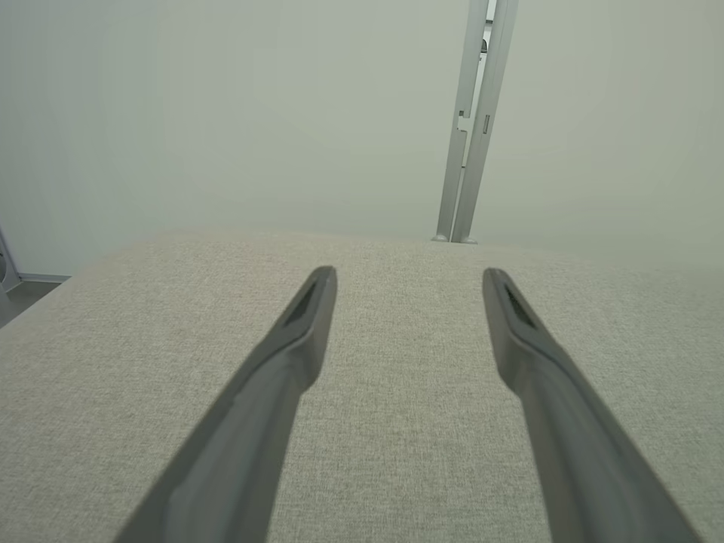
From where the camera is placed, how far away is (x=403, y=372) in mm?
277

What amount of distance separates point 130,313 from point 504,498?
328mm

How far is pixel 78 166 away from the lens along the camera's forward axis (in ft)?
2.618

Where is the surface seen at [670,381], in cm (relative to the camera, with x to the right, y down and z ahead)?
(24.7, 8.9, 26.9)

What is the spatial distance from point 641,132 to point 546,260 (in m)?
0.478

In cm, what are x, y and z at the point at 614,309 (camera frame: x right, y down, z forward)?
(25.8, 3.9, 35.3)

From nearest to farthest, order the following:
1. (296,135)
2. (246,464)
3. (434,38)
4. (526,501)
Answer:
1. (246,464)
2. (526,501)
3. (434,38)
4. (296,135)

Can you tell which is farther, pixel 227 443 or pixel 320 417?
pixel 320 417

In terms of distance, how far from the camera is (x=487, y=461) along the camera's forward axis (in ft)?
0.725

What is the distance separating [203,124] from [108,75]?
18.5 cm

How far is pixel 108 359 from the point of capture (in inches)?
11.42

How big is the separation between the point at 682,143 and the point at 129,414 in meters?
0.981

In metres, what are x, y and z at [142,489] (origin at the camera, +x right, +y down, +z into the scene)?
(-0.120, 0.119, 0.211)

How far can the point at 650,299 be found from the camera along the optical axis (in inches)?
14.69

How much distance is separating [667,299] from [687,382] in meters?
0.145

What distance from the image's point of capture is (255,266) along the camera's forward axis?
408 mm

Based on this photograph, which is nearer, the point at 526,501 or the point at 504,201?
the point at 526,501

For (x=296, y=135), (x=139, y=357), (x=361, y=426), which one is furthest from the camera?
(x=296, y=135)

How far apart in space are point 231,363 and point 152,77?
671 mm

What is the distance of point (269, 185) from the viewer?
2.608 ft

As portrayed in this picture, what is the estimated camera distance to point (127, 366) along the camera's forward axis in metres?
0.284

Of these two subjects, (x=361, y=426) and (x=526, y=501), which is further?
(x=361, y=426)

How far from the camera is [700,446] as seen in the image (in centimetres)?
22.3
